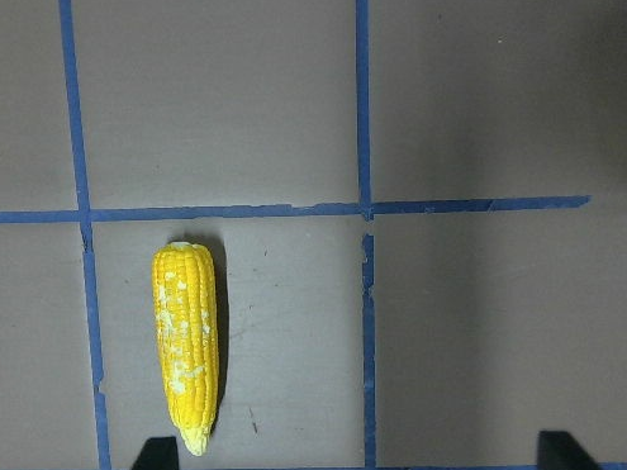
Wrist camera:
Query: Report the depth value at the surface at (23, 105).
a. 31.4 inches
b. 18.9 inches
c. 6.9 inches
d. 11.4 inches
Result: b
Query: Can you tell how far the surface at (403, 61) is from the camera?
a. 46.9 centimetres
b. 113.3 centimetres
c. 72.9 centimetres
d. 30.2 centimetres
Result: a
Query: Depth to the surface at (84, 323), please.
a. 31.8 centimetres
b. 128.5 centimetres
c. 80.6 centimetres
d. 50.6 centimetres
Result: d
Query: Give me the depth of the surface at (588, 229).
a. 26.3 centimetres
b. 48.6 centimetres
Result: b
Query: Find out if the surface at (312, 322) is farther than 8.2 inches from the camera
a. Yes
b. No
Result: a
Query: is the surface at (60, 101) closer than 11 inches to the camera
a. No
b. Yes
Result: a
